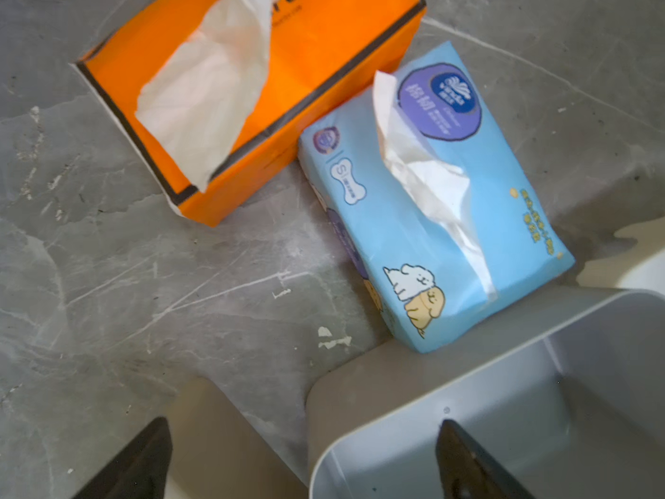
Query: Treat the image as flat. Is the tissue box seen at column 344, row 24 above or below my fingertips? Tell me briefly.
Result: The tissue box seen at column 344, row 24 appears above the fingertips in the image.
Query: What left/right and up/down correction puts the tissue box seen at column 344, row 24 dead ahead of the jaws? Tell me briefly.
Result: Move 22 millimeters to the right and 112 millimeters up.
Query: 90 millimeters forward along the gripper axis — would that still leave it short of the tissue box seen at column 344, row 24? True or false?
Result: true
